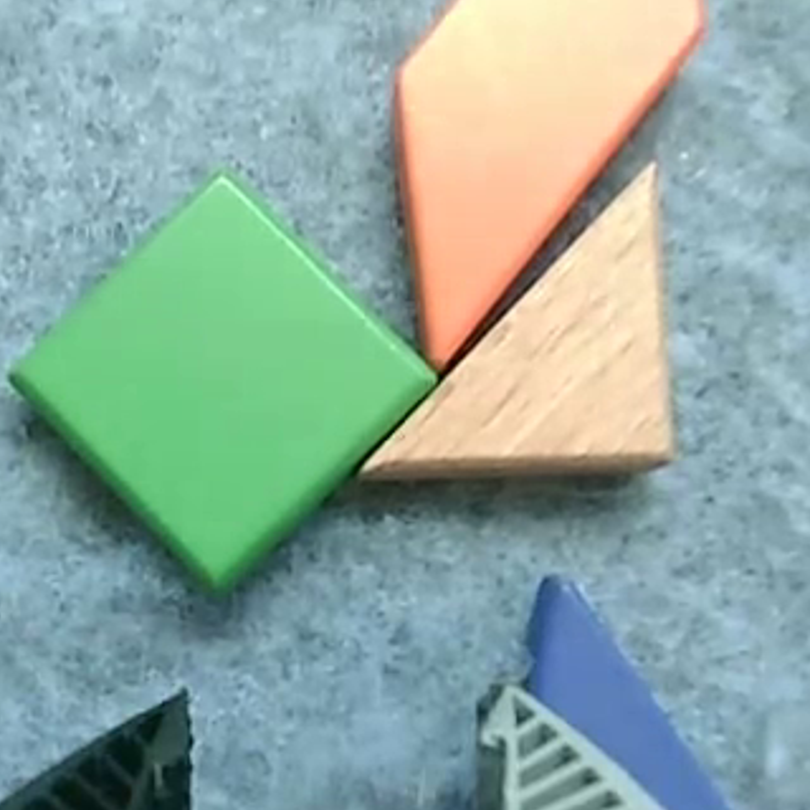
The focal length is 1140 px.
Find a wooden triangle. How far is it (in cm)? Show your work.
Location: (560, 375)
Edges: (503, 317), (656, 465)
Apparent span = sqrt((656 - 503)**2 + (465 - 317)**2) = 213 px
Real span ~ 2.4 cm
Depth = focal length * real span / apparent span = 1140 * 2.4 / 213 = 12.8 cm
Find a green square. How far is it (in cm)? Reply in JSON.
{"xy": [218, 375], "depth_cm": 12.8}
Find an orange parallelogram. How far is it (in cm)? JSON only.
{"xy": [535, 120], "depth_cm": 12.9}
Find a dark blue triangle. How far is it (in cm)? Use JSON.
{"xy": [649, 740], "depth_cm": 12.3}
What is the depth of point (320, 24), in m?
0.141
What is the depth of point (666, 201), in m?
0.137
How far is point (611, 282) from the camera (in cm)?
12.8
